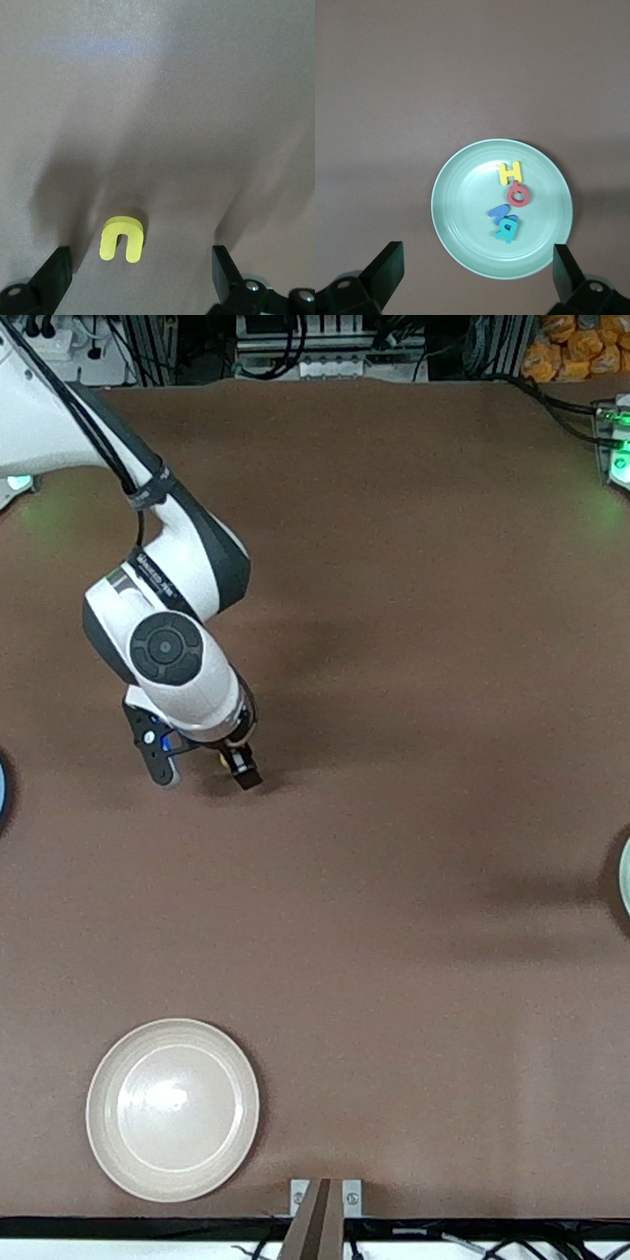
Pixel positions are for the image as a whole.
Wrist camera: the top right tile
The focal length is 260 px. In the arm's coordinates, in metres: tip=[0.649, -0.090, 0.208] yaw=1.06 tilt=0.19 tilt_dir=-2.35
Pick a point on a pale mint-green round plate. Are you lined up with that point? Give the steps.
Pale mint-green round plate: at (455, 223)
Going straight down, the gripper lands at: (514, 198)
Gap right in the image ≈ -0.090 m
Gap up in the image ≈ -0.040 m
Image right, in the arm's axes = (cos(yaw), sin(yaw)) = (cos(1.06), sin(1.06)) = (0.489, 0.872)
Image up, in the arm's axes = (-sin(yaw), cos(yaw)) = (-0.872, 0.489)
Move = gap right × image right + gap up × image up = -0.090 × (0.489, 0.872) + (-0.040) × (-0.872, 0.489) = (-0.009, -0.098) m
Target = tip + move = (0.649, -0.090) + (-0.009, -0.098) = (0.640, -0.188) m
Distance to move = √((-0.009)² + (-0.098)²) = 0.098 m
Lined up (within 0.02 m)? 0.098 ≥ 0.02, so no
